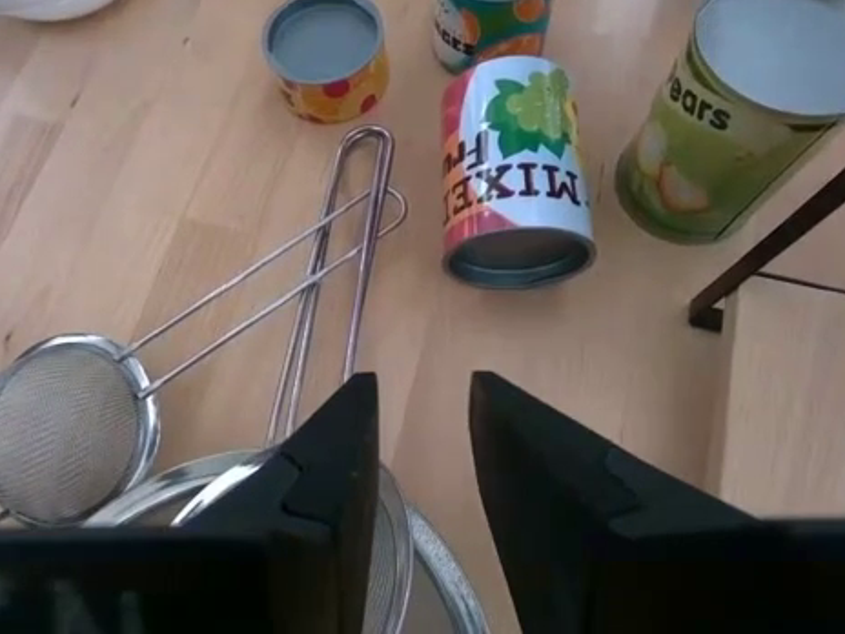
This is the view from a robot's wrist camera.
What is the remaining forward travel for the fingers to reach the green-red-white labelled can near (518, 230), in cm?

12.9 cm

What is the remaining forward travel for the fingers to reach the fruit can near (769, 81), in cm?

11.7 cm

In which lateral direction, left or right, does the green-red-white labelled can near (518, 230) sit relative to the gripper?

right

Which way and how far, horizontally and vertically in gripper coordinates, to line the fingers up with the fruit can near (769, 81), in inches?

right 4.9 in, up 2.3 in

